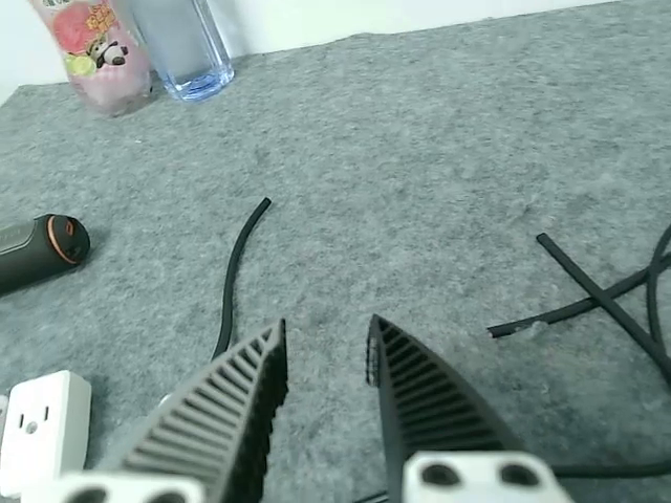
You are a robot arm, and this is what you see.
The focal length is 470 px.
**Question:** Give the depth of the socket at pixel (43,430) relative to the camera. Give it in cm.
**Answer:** 20.5 cm

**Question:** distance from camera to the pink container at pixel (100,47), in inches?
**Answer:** 14.8 in

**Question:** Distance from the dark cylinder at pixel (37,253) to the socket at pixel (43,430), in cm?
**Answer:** 11.8 cm

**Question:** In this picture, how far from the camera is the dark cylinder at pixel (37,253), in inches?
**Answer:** 11.0 in

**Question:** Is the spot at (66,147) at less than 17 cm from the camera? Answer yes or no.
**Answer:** no

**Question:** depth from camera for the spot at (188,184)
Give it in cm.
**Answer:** 33.3 cm

